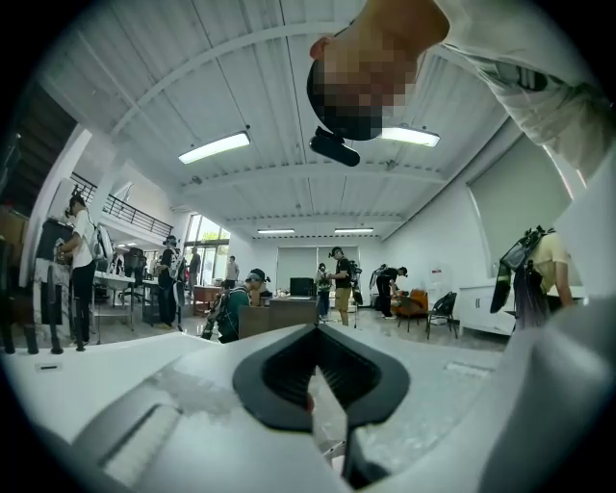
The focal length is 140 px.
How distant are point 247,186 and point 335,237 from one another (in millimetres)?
3105

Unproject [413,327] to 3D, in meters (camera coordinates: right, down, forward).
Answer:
(1.971, 1.536, 2.315)

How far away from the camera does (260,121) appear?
1.444 m

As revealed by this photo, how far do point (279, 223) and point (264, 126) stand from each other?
2718mm

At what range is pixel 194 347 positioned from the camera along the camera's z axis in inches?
20.75

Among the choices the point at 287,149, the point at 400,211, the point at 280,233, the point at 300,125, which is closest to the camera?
the point at 300,125

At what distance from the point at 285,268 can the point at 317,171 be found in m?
3.234

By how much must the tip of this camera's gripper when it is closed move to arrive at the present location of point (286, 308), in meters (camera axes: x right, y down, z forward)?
(-0.262, 0.511, 1.212)

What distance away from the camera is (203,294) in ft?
9.643

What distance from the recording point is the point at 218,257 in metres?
4.516

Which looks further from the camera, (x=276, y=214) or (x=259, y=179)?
(x=276, y=214)

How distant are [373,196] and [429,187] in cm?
126.7

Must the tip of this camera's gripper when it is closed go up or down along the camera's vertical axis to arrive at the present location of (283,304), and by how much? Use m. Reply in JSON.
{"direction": "down", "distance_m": 0.477}

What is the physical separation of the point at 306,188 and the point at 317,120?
1.435 meters

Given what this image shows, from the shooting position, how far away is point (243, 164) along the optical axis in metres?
2.139

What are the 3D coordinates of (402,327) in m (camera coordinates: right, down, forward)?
(1.777, 1.548, 2.403)

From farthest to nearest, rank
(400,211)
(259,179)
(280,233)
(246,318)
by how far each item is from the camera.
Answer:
(280,233)
(400,211)
(259,179)
(246,318)

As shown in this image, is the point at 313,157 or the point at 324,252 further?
the point at 324,252

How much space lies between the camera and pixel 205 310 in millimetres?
2935

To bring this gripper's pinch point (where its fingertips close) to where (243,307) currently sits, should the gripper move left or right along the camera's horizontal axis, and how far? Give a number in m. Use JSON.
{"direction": "left", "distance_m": 0.734}

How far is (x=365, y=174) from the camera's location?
2172 mm

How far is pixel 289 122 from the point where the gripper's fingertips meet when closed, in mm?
2206

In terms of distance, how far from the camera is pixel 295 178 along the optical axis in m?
2.558

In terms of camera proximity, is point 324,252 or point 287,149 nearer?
point 287,149

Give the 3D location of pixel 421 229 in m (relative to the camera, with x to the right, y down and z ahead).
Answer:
(2.731, -0.510, 3.160)

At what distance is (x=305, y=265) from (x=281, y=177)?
2.955 meters

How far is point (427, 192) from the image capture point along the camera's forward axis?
2.575 m
